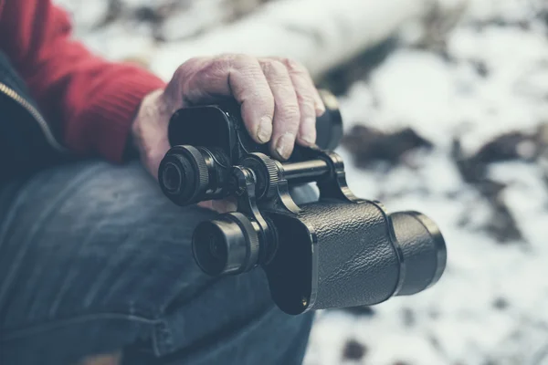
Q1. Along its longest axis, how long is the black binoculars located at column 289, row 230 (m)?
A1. 0.180

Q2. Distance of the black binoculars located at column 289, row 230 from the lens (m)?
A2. 0.589

